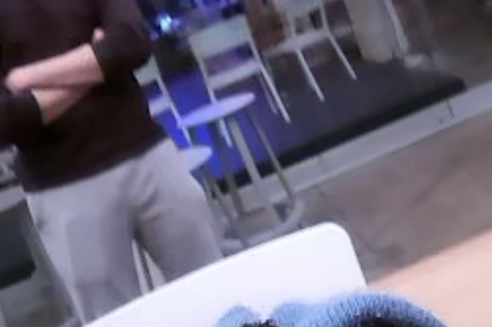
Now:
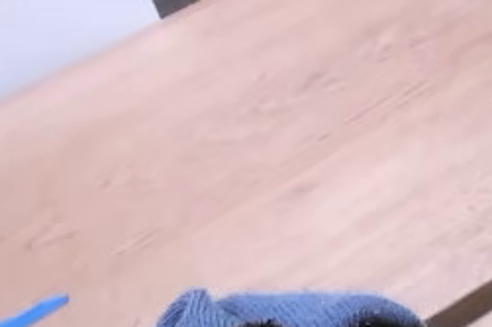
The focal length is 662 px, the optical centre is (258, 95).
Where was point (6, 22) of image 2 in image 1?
[243, 279]
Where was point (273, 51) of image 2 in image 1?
out of view
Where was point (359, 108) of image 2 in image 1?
out of view
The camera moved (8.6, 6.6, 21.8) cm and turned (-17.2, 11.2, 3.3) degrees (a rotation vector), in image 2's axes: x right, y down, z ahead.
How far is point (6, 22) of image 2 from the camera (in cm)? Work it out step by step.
Match in image 1: (243, 279)
Lens distortion: small
Without the rotation = (243, 279) rotated by (17.2, -11.2, -3.3) degrees = (118, 81)
Parallax in x = 118 − 6 = 112 px
Pixels from centre = 118 − 258 = -140 px
Depth = (focal length × move right − pixels from centre × move ahead) ÷ parallax = (662 × 8.6 − (-140) × 21.8) ÷ 112 = (5693.2 − (-3052)) ÷ 112 = 8745.2 ÷ 112 = 78.1 cm
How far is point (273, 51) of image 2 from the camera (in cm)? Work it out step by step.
Match in image 1: out of view, so can't triangulate
Estimated depth ≈ 61.5 cm
